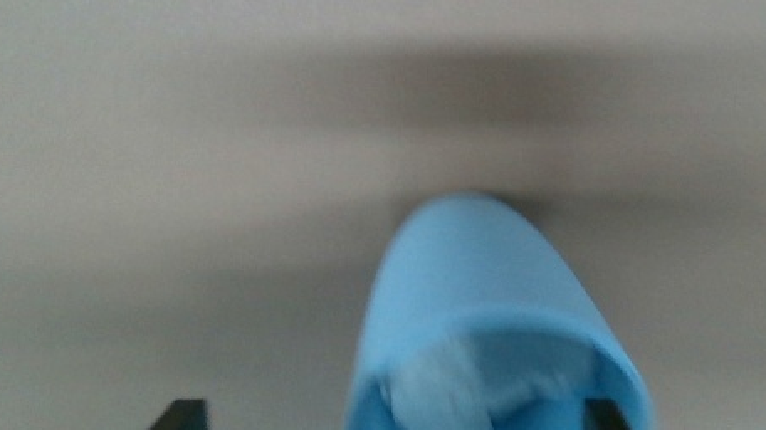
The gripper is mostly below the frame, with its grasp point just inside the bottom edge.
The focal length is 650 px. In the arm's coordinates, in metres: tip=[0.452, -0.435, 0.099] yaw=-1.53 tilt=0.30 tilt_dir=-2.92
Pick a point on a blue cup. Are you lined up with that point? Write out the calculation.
Blue cup: at (486, 346)
Going straight down, the gripper lands at: (395, 271)
Gap right in the picture: about 0.026 m
Gap up in the picture: about -0.002 m
Picture right, in the arm's axes = (cos(yaw), sin(yaw)) = (cos(-1.53), sin(-1.53)) = (0.041, -0.999)
Picture up, in the arm's axes = (-sin(yaw), cos(yaw)) = (0.999, 0.041)
Move = gap right * picture right + gap up * picture up = 0.026 * (0.041, -0.999) + (-0.002) * (0.999, 0.041) = (-0.001, -0.026) m
Target = tip + move = (0.452, -0.435) + (-0.001, -0.026) = (0.451, -0.461) m
Length of the move = sqrt((-0.001)^2 + (-0.026)^2) = 0.026 m
Lined up (within 0.02 m)? 0.026 >= 0.02, so no
